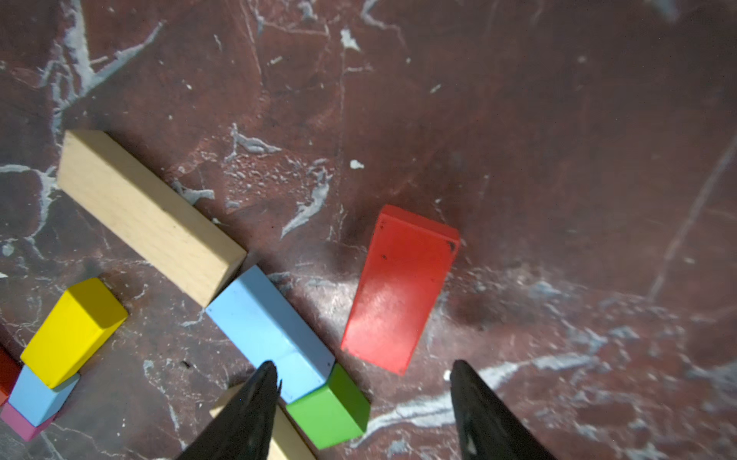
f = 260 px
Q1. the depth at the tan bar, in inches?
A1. 5 inches.

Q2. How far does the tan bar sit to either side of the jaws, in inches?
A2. Left: 4 inches.

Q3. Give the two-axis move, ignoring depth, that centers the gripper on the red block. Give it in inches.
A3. Right: 1 inch, up: 1 inch.

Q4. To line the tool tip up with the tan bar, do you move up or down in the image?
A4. Up.

